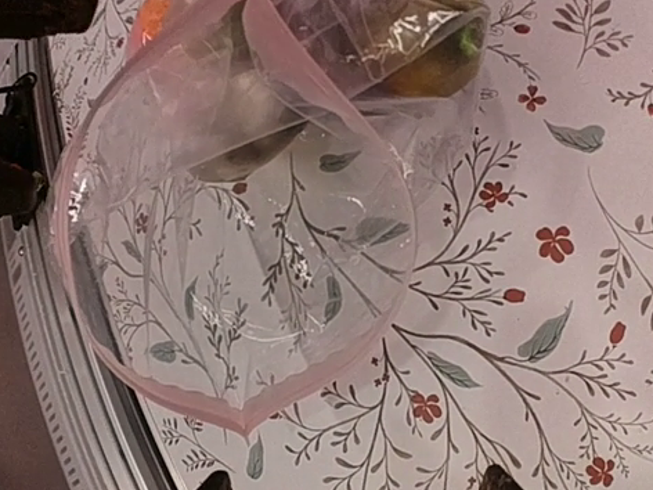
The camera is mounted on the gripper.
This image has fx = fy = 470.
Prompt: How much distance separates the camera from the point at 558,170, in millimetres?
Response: Around 190 mm.

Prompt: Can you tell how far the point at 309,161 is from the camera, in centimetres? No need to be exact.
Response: Somewhere near 26 cm.

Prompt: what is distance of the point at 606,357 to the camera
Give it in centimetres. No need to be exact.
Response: Roughly 17 cm.

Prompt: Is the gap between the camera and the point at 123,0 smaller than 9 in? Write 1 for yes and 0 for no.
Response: 0

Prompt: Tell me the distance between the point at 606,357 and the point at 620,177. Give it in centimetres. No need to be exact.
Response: 8 cm

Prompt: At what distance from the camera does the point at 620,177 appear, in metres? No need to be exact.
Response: It's roughly 0.18 m from the lens.

